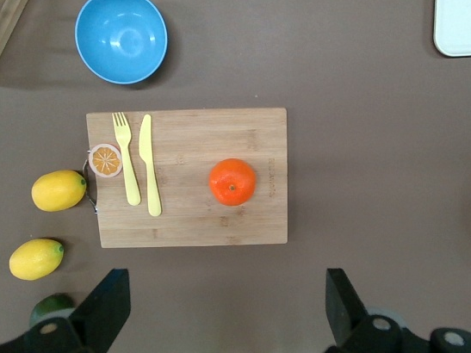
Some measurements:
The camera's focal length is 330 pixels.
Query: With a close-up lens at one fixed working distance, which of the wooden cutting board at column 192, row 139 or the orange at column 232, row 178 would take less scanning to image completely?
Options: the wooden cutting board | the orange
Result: the orange
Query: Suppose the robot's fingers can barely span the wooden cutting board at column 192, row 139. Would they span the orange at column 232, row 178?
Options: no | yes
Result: yes
